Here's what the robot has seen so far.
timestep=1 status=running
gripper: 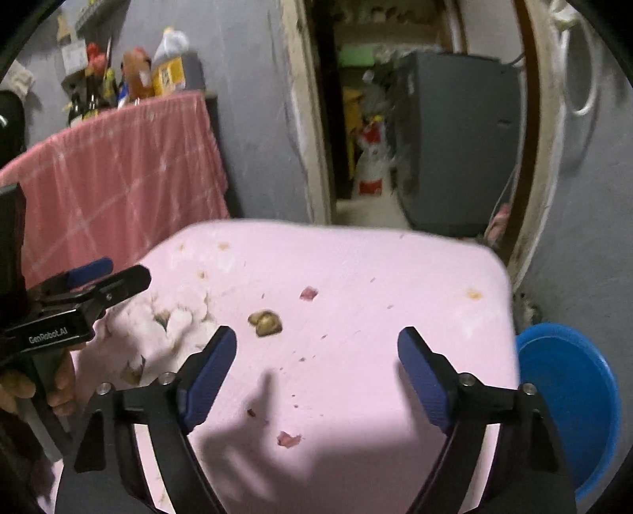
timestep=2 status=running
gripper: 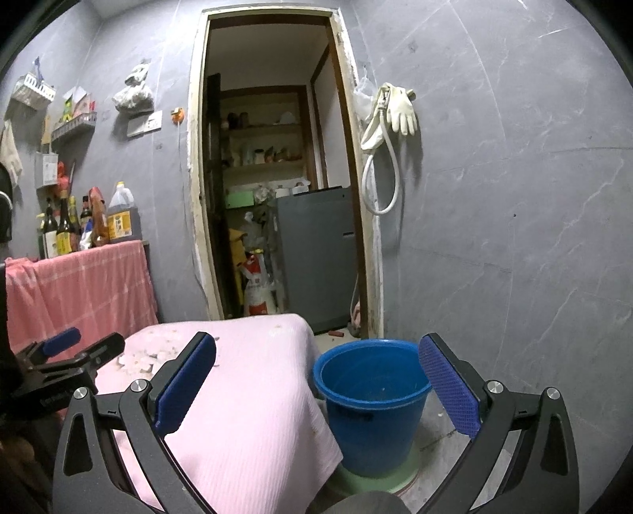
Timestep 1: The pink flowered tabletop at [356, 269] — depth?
about 22.2 cm

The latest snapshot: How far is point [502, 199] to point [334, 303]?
about 111.9 cm

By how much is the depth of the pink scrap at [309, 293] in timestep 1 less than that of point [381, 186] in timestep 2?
78.5 cm

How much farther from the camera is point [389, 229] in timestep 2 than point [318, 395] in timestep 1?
90.6 cm

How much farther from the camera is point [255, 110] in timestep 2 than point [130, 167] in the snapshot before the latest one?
170.1 cm

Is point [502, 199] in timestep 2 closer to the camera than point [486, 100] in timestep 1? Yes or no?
yes

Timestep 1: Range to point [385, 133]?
about 130.2 cm

